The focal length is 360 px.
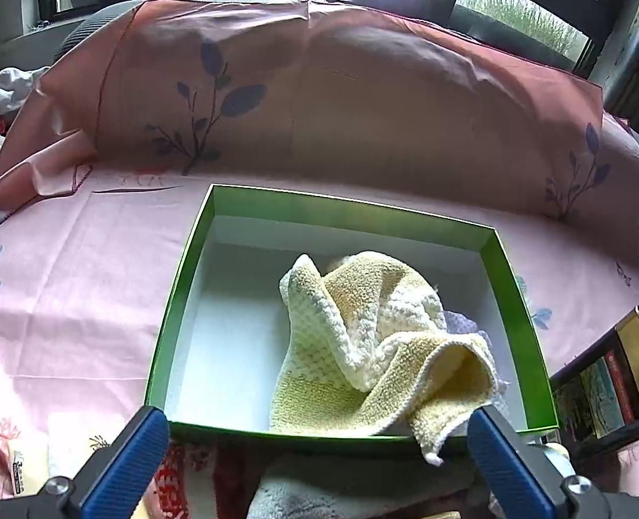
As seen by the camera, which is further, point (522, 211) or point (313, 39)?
point (522, 211)

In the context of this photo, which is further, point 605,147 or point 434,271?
point 605,147

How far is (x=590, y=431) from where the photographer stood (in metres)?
0.200

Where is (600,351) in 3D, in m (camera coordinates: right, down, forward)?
(0.224, 0.064, 0.213)

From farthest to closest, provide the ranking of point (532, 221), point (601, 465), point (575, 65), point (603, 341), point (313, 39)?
point (575, 65) > point (532, 221) > point (313, 39) > point (601, 465) > point (603, 341)

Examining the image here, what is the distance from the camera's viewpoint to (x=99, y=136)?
42.4 cm

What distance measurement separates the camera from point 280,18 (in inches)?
15.67

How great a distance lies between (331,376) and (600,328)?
15.56 inches

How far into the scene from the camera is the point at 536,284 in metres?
0.391

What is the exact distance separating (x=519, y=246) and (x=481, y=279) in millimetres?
156

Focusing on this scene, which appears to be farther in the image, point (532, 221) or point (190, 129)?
point (532, 221)

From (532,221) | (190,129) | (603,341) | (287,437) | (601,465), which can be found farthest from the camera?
(532,221)

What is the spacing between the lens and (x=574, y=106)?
0.444 m

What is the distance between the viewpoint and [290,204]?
310mm

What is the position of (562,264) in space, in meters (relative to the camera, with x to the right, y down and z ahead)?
(0.351, -0.004, 0.433)

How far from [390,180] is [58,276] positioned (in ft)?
1.389

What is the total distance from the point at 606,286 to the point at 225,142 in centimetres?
61.2

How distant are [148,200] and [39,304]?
0.169 meters

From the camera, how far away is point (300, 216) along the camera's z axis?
32.0 cm

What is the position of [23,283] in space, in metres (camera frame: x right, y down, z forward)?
(-0.292, 0.011, 0.263)

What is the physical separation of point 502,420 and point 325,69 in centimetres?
44.6

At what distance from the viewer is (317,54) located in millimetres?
411

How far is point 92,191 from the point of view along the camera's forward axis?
14.36 inches
